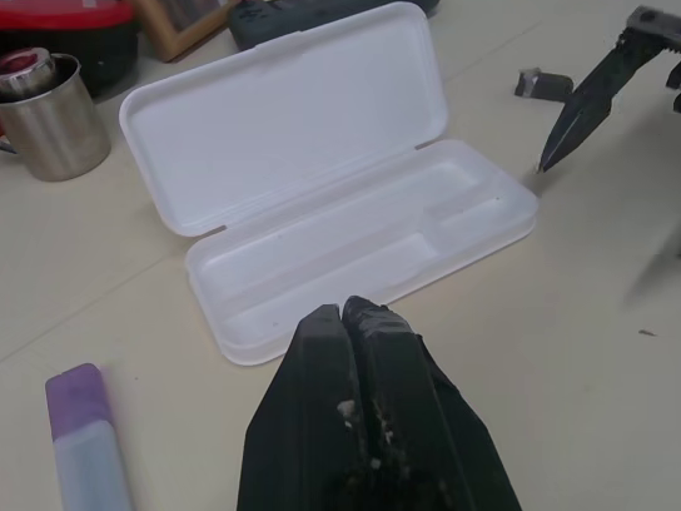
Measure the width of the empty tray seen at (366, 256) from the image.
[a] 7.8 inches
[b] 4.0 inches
a
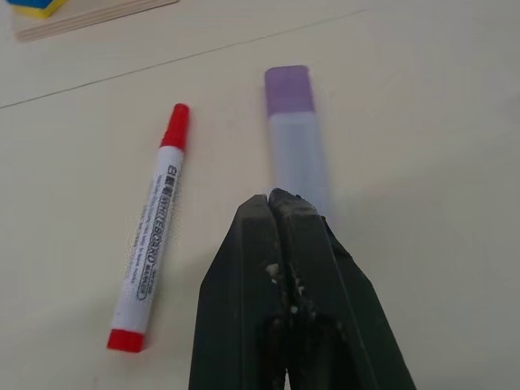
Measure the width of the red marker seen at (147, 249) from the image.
0.6 inches.
